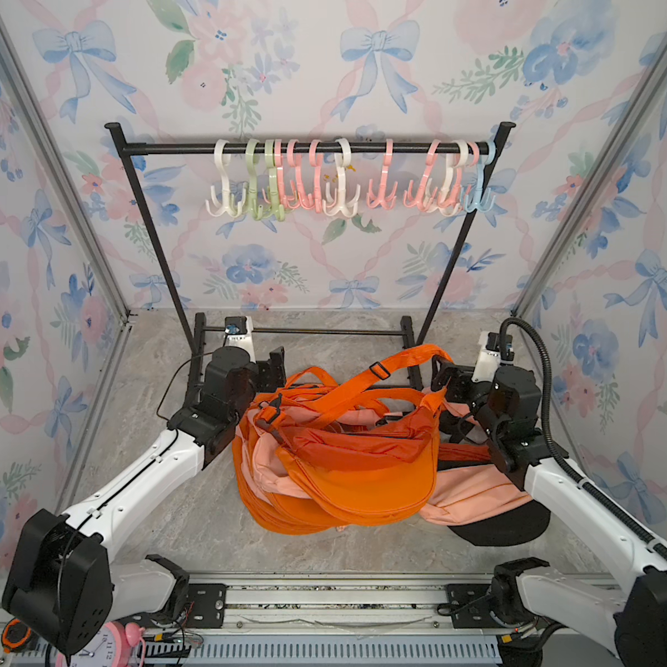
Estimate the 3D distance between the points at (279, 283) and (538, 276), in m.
0.719
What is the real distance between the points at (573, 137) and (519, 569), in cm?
86.6
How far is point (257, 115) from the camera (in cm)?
86.1
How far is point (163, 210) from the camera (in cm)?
101.7
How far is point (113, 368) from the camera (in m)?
1.137
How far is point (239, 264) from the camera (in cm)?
115.4
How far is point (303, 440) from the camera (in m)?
0.745
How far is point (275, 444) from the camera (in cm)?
84.7
